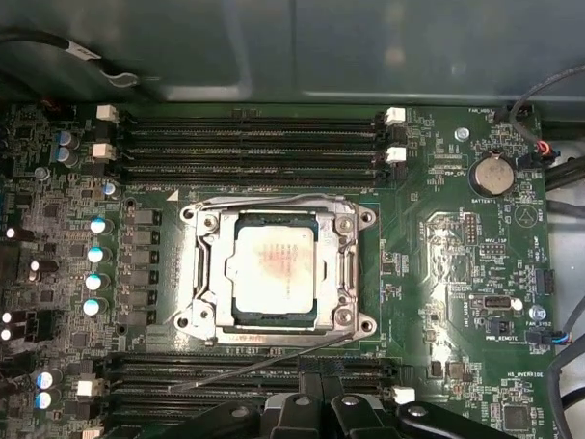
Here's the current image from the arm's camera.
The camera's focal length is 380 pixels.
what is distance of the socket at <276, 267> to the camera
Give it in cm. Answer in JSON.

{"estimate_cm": 19.2}

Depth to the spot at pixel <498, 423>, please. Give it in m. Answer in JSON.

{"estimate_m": 0.187}

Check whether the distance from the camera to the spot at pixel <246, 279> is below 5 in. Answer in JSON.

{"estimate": false}

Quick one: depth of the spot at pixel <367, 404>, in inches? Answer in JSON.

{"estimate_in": 4.2}

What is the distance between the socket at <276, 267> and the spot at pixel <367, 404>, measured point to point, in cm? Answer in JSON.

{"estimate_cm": 9.5}

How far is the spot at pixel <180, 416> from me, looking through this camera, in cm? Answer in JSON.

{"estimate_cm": 18.7}

